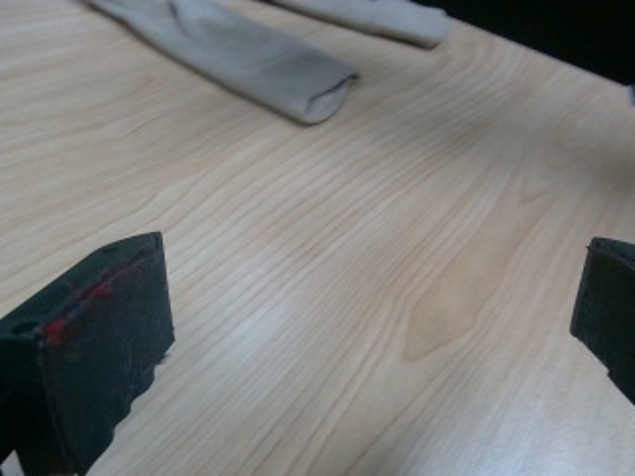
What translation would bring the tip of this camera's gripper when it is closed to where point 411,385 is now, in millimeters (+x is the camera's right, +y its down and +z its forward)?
(18, 44, 33)

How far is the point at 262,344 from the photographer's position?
5.87 inches

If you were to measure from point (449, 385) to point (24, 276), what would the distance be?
15.5cm

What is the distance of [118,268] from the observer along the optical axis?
0.073 metres

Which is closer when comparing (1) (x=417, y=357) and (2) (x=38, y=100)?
(1) (x=417, y=357)

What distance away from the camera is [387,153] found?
243 millimetres

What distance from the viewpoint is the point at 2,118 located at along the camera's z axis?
22.0 centimetres

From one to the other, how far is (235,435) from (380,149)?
17.1 centimetres

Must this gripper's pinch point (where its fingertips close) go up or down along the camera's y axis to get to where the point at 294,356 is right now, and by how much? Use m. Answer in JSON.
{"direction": "down", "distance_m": 0.034}

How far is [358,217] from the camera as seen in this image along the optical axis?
202 millimetres

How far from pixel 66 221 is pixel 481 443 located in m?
0.175

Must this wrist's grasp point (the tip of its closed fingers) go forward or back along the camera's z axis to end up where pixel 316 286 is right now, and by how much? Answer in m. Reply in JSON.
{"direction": "forward", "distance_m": 0.058}

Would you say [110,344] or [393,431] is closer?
[110,344]

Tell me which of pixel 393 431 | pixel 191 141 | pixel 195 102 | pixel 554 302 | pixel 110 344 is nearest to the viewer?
pixel 110 344

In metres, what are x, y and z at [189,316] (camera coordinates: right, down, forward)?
(-0.045, 0.028, 0.153)

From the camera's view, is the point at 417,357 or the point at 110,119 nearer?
the point at 417,357

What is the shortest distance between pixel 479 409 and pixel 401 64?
0.272 meters

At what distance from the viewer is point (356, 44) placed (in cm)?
34.9

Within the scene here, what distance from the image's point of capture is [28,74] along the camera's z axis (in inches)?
9.95

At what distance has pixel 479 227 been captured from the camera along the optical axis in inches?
8.20

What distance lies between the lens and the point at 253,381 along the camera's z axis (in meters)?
0.139

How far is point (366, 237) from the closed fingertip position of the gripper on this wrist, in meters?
0.082

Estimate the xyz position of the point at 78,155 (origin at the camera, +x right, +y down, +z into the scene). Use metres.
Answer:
(-0.114, -0.039, 0.207)

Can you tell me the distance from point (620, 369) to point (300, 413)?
0.088 meters

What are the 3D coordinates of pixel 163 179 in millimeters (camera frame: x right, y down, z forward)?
(-72, -27, 203)

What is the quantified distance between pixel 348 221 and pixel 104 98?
0.160m

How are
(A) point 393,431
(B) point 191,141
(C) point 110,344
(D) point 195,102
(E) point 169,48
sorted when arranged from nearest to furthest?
(C) point 110,344, (A) point 393,431, (B) point 191,141, (D) point 195,102, (E) point 169,48
